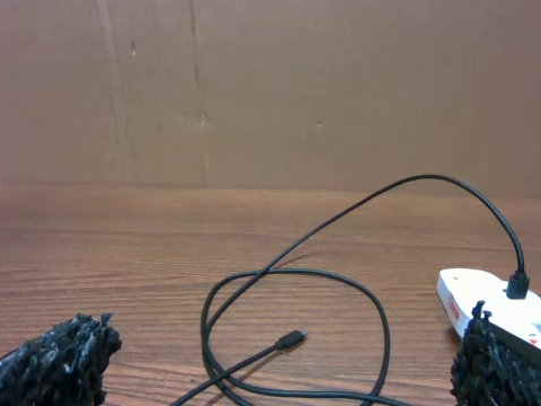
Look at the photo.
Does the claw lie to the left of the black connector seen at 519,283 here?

Yes

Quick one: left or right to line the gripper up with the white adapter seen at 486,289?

Right

